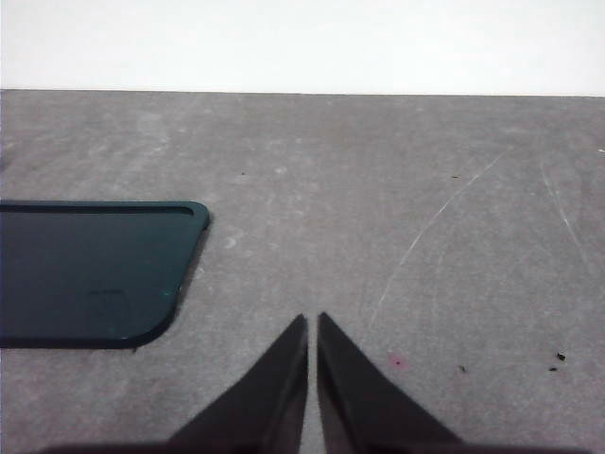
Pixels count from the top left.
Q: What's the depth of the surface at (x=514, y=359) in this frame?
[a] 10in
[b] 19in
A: [a]
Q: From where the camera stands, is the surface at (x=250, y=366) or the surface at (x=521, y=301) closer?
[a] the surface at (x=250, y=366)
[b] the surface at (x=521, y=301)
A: [a]
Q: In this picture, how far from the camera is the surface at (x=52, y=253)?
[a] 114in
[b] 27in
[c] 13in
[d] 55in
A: [c]
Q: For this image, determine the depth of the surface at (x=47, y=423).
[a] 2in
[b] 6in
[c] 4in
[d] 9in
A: [d]
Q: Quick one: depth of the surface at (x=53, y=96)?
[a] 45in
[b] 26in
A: [b]
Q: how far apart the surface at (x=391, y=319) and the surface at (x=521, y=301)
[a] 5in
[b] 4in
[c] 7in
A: [b]
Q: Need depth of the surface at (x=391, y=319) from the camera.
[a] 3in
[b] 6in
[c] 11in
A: [c]
